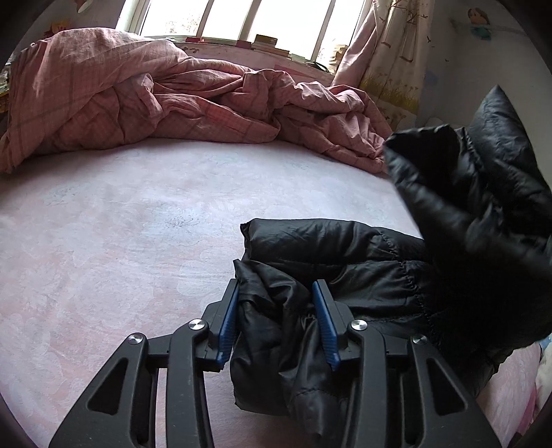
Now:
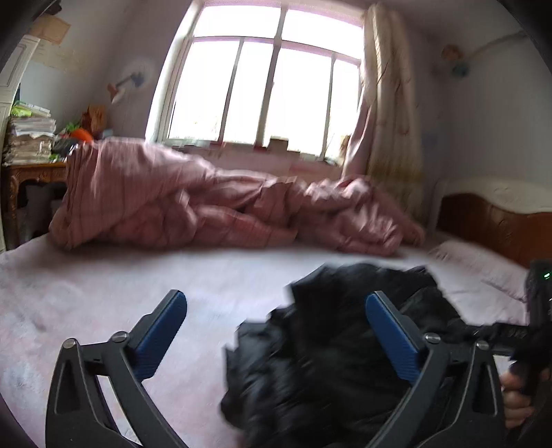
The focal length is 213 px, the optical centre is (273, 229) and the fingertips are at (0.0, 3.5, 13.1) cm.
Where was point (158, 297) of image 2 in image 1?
[100, 206]
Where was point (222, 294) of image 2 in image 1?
[187, 194]
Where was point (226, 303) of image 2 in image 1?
[189, 207]
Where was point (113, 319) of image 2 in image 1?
[43, 250]
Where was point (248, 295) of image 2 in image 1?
[220, 195]
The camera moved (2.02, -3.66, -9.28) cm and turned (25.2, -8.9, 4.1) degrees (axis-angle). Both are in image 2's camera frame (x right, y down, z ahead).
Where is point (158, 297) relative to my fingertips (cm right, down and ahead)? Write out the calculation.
Same point in image 1: (100, 206)
Lens distortion: too large to triangulate
Depth ≈ 28.8 cm
Right of the camera ≈ -18.3 cm
Down from the camera ≈ 10.7 cm
From the fingertips = (right, down, depth) - fingertips = (-18.3, 10.7, 28.8) - (0.0, 3.5, 13.1) = (-18.3, 7.2, 15.7) cm
If I closed now, would that point be between the fingertips? no
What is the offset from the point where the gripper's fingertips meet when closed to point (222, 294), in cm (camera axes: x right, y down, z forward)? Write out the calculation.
Same point in image 1: (187, 194)
Lens distortion: small
Without the rotation = (187, 194) rotated by (-25.2, 8.9, -4.1) degrees = (223, 294)
Disparity in x = 223 - 222 = 1 px, too small to triangulate
Depth ≈ 34.5 cm
Right of the camera ≈ -8.7 cm
Down from the camera ≈ 11.1 cm
From the fingertips = (right, down, depth) - fingertips = (-8.7, 11.1, 34.5) - (0.0, 3.5, 13.1) = (-8.7, 7.6, 21.4) cm
If I closed now, would that point be between the fingertips? no
